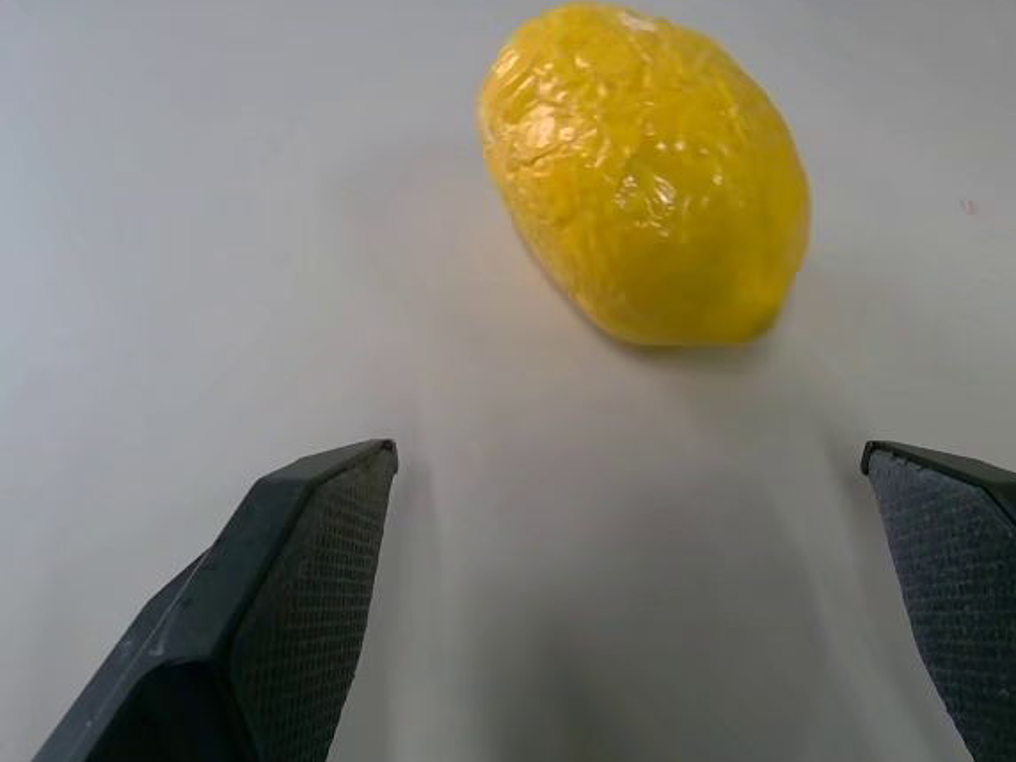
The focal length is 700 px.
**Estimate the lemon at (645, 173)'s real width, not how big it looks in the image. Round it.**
0.05 m

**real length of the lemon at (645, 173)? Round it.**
0.07 m

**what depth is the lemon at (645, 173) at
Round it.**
0.11 m

